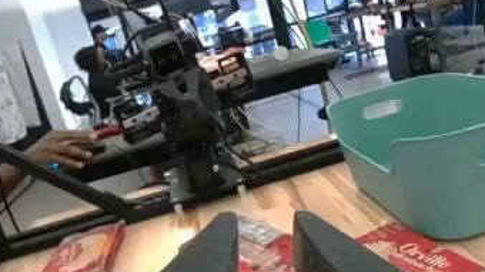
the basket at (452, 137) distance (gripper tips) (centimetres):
36.0
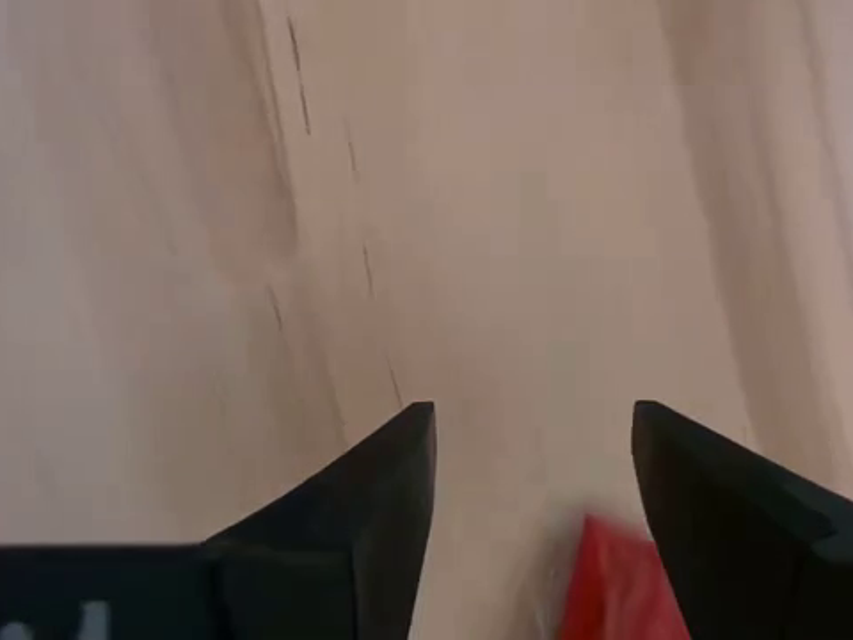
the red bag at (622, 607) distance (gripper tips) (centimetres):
7.6
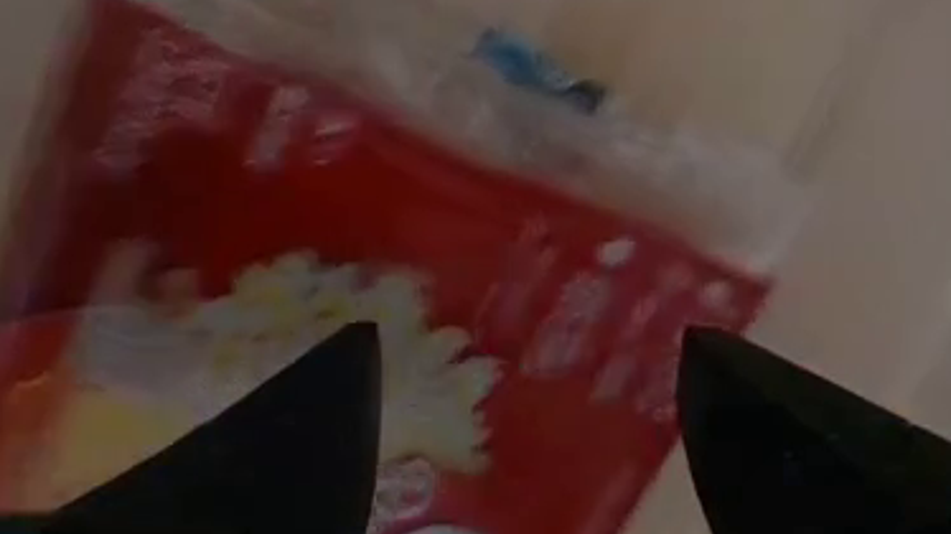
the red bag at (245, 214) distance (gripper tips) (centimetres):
4.4
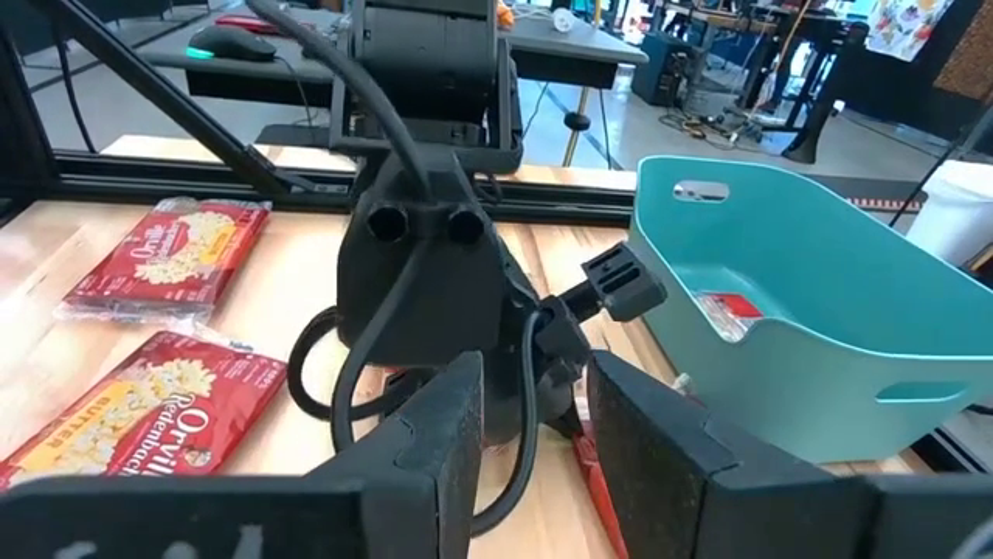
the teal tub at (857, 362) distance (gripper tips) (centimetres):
24.4
